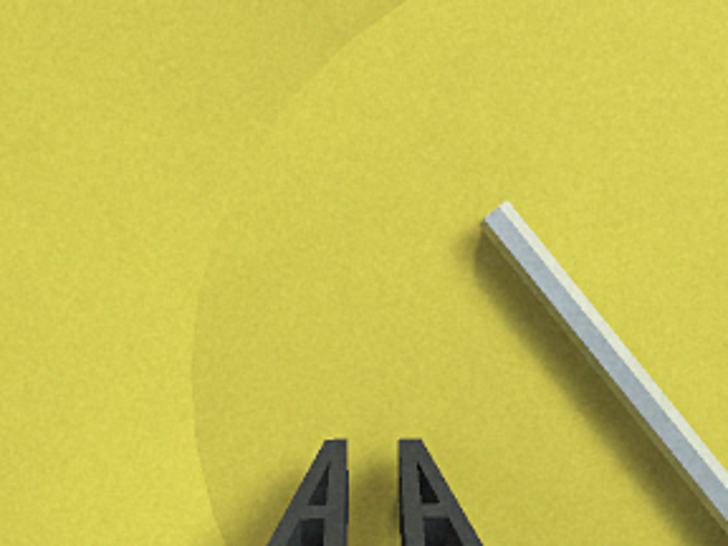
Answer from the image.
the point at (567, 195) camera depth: 0.132 m
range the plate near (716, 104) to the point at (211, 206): 0.081 m
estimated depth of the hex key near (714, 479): 0.128 m
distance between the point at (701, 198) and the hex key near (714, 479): 0.042 m
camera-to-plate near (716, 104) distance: 0.126 m
